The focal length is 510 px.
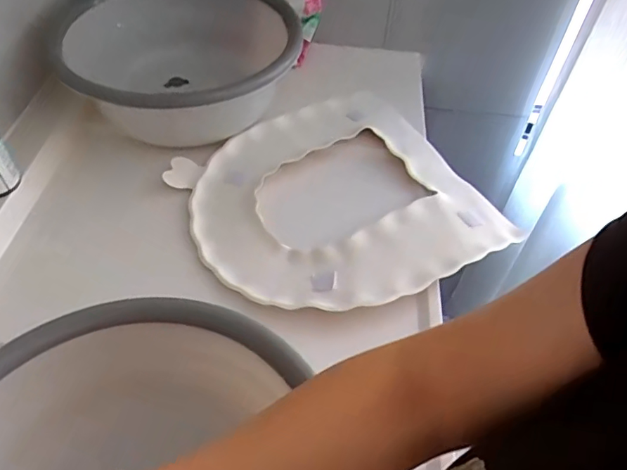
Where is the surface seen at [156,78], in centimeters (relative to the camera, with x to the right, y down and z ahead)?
(-28.7, -28.6, 92.5)

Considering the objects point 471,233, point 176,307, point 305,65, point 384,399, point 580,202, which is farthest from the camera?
point 580,202

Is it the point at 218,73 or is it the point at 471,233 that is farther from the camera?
the point at 218,73

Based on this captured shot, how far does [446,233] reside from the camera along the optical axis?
2.200ft

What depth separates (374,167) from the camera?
2.477 ft

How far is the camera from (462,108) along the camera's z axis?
3.410 feet

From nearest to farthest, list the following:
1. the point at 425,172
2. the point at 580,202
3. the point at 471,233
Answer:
the point at 471,233 → the point at 425,172 → the point at 580,202

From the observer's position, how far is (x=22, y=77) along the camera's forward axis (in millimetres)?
755

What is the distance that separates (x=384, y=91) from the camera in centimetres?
109.0

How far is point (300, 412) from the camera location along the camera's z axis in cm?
33.8

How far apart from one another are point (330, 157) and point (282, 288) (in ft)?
0.746

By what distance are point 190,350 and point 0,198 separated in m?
0.359

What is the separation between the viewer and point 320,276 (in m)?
0.632

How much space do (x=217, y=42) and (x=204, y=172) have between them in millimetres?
266

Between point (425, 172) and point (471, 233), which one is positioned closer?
point (471, 233)

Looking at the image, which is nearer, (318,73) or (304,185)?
(304,185)

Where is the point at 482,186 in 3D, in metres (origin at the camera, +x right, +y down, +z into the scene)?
(0.388, -0.112, 1.163)

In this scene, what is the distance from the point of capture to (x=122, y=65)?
91.1cm

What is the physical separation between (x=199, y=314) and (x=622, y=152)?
951 millimetres

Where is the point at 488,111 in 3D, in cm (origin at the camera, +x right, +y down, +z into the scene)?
(36.3, -25.6, 104.9)

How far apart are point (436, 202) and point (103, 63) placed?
0.637 m

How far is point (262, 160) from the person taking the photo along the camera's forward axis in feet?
2.576

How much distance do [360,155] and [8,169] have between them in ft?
1.562
